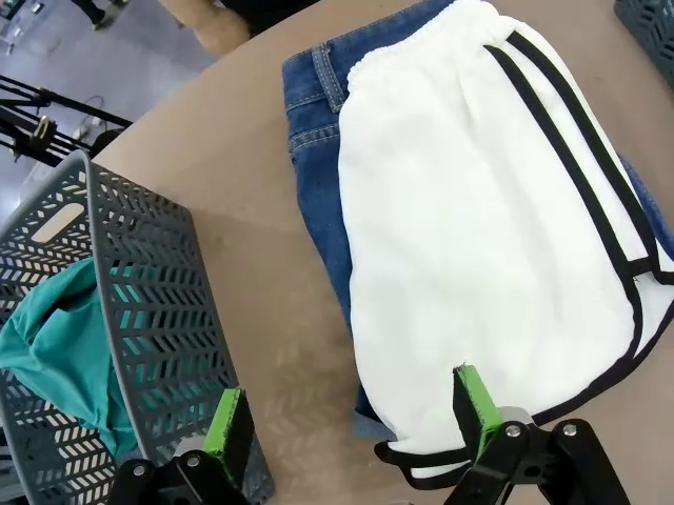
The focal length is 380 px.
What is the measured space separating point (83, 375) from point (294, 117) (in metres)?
0.242

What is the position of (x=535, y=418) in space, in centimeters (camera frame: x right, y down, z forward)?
(12.1, 9.9, 19.3)

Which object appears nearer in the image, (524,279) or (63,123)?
(524,279)

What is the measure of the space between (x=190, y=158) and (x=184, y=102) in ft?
0.225

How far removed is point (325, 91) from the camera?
259 millimetres

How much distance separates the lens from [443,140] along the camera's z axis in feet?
0.715

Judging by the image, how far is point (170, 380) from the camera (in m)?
0.224

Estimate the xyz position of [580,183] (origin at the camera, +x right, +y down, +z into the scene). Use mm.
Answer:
(148, -43, 195)

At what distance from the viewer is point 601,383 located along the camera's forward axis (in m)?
0.181

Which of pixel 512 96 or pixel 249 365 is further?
pixel 249 365

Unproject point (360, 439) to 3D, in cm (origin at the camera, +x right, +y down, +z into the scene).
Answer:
(1.9, 13.9, 26.3)

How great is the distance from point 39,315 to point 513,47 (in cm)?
36.8

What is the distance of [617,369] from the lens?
0.583 feet

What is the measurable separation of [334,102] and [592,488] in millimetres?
265

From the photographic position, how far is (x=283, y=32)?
32.4 cm

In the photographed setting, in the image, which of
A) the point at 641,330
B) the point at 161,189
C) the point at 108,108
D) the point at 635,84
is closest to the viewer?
the point at 641,330

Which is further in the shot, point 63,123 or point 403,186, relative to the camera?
point 63,123

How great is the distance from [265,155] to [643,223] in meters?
0.289

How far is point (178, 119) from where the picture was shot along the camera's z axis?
0.350 metres

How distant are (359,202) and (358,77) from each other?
0.090 m

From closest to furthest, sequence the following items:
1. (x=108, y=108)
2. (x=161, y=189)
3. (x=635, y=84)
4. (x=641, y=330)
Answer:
(x=641, y=330), (x=635, y=84), (x=161, y=189), (x=108, y=108)

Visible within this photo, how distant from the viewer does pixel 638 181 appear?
18.9cm

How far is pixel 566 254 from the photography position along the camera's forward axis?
0.193 metres
